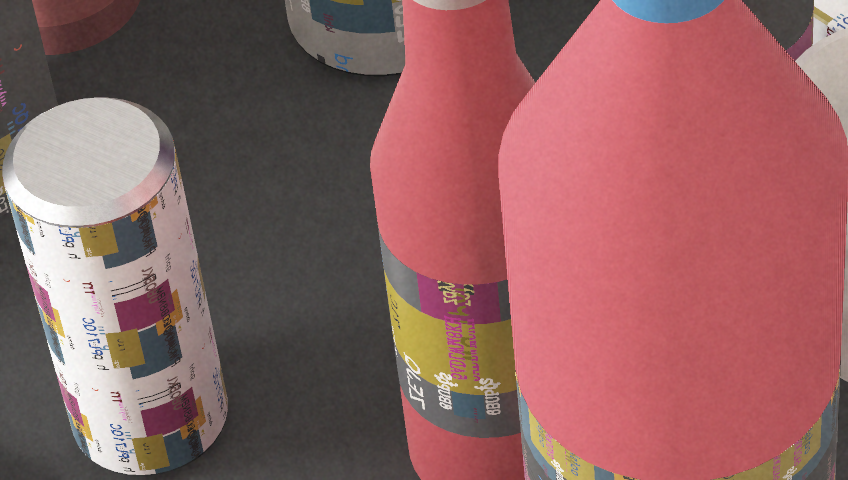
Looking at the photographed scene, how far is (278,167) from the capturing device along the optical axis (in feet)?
3.495

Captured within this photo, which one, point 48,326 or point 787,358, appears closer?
point 787,358

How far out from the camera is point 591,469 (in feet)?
2.547

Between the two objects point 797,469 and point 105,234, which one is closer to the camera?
point 797,469

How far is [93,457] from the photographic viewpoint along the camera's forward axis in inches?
38.40

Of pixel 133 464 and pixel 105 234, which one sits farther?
pixel 133 464

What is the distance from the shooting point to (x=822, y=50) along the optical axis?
934 millimetres

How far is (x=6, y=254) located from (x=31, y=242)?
6.11 inches

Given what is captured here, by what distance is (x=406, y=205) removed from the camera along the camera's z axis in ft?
2.812

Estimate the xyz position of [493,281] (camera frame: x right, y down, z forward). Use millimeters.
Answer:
(21, 12, 871)

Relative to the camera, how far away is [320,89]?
42.90 inches

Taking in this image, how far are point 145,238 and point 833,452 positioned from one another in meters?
0.222

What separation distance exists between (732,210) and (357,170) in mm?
371

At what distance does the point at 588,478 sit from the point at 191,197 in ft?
1.038

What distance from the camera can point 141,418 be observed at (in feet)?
3.115

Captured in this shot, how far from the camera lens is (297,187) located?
3.472 feet

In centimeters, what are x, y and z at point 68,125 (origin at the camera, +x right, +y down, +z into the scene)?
(-10.9, -3.5, 90.1)
